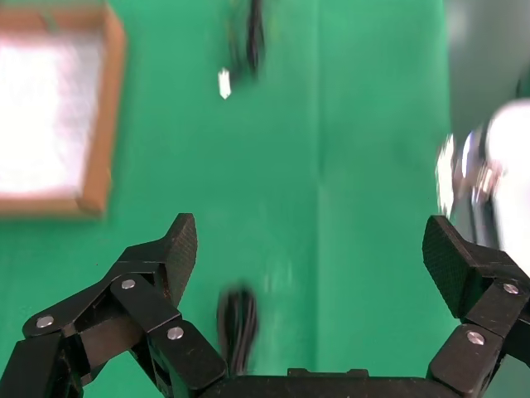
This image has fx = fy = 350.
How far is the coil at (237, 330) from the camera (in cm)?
35.0
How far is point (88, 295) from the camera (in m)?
0.102
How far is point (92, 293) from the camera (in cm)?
10.3
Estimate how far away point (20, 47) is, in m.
0.445
